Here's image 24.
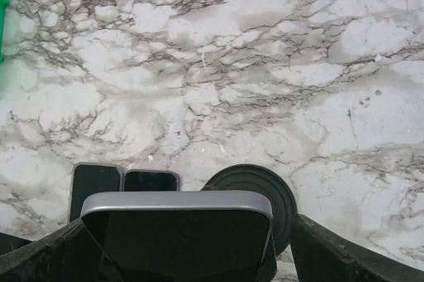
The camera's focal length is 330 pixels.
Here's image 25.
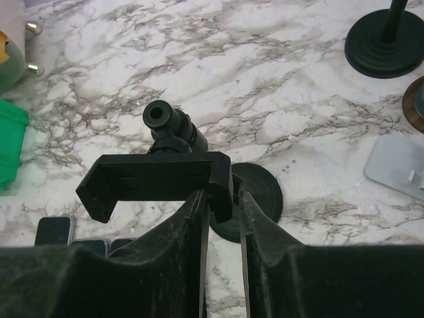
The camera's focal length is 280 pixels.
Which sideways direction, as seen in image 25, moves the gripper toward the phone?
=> left
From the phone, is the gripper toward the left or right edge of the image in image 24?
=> right
